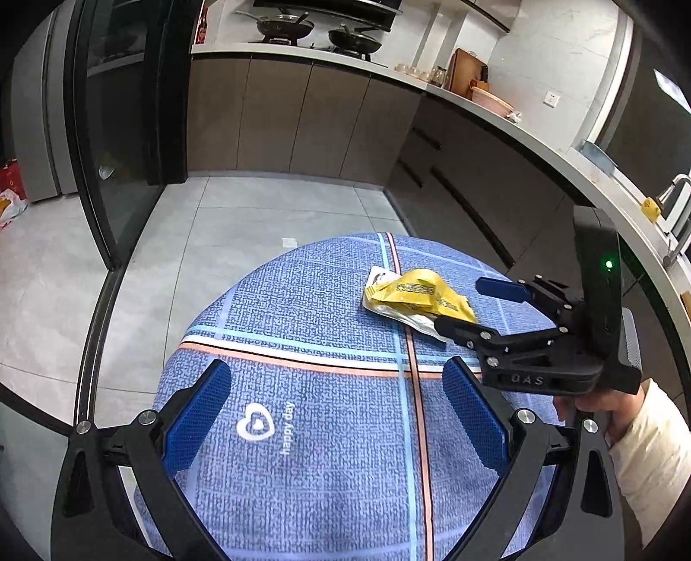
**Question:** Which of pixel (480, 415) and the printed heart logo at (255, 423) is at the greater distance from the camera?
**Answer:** the printed heart logo at (255, 423)

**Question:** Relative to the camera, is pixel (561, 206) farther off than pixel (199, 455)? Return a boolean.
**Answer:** true

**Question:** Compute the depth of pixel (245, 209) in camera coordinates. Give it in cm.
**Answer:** 117.7 centimeters

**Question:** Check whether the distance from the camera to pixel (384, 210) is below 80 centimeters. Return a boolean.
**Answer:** false

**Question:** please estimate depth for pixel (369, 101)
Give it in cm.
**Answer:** 113.6 centimeters

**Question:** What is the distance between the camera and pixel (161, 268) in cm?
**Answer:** 85.0 centimeters

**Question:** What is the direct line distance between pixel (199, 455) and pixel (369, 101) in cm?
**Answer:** 150.1 centimeters

